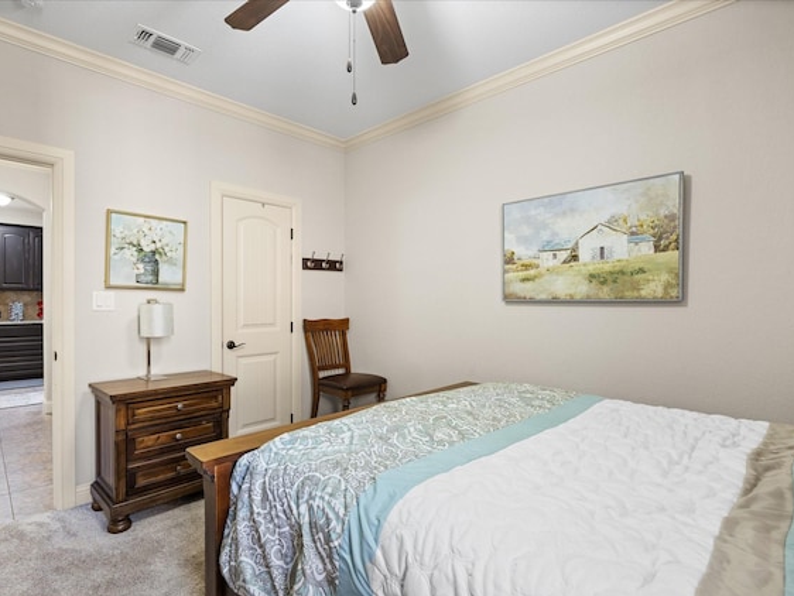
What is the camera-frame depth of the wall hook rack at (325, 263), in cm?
398.4
